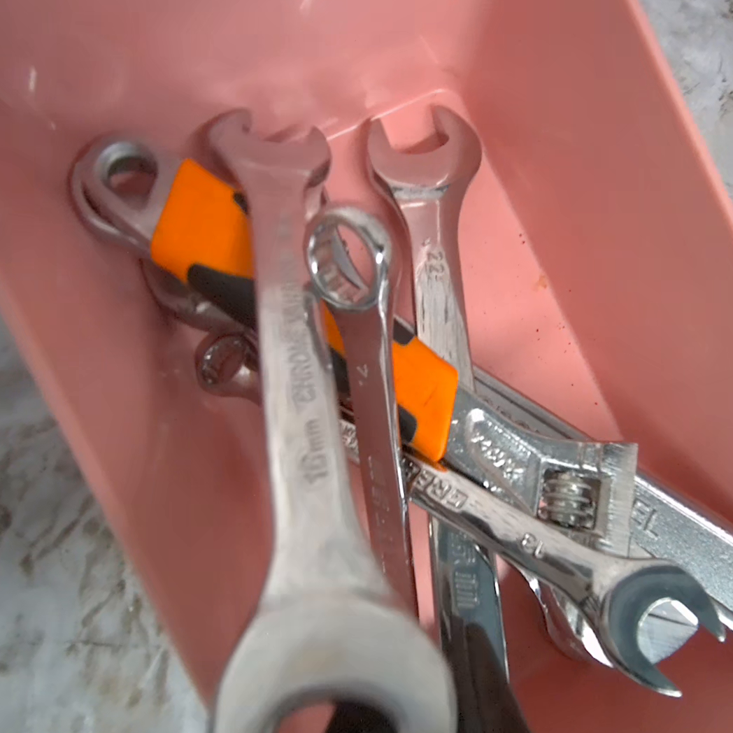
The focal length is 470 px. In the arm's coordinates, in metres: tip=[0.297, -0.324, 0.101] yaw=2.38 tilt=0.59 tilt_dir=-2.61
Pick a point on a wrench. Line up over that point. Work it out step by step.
Wrench: pixel (364, 645)
Going straight down, the gripper lands at: (389, 544)
Offset right in the picture ≈ -0.015 m
Offset up in the picture ≈ 0.013 m, after correcting for the viewing angle (in raw pixels, the point is below the landing spot)
Picture right, in the arm's axes = (cos(yaw), sin(yaw)) = (cos(2.38), sin(2.38)) = (-0.724, 0.690)
Picture up, in the arm's axes = (-sin(yaw), cos(yaw)) = (-0.690, -0.724)
Move = offset right · picture right + offset up · picture up = -0.015 · (-0.724, 0.690) + 0.013 · (-0.690, -0.724) = (0.002, -0.020) m
Goal = tip + move = (0.297, -0.324) + (0.002, -0.020) = (0.299, -0.344) m
Distance to move = √(0.002² + (-0.020)²) = 0.02010 m
Lined up to begin with (within 0.02 m)? 0.02010 ≥ 0.02, so no
